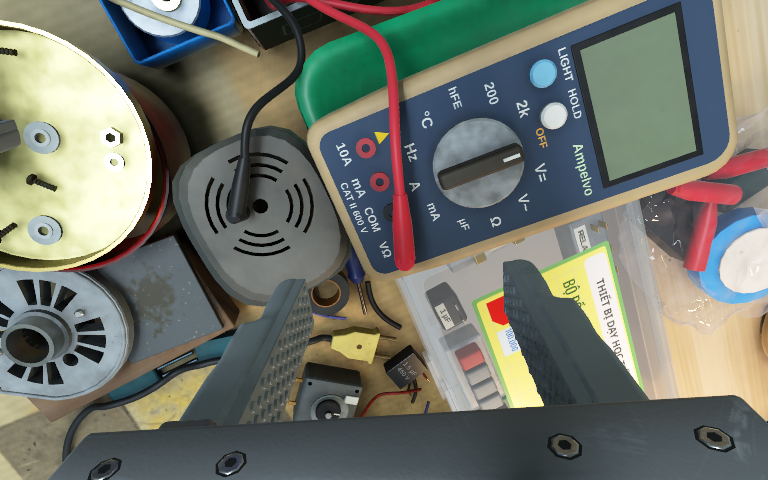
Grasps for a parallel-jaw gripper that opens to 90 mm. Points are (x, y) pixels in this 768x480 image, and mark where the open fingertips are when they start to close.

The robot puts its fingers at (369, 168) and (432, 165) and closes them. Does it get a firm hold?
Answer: Yes

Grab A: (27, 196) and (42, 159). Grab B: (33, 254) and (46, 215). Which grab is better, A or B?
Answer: A

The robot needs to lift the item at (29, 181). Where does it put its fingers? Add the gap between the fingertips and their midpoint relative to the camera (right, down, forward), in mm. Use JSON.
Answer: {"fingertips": [[39, 203], [54, 163]], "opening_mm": 27, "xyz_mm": [-202, -34, 264]}

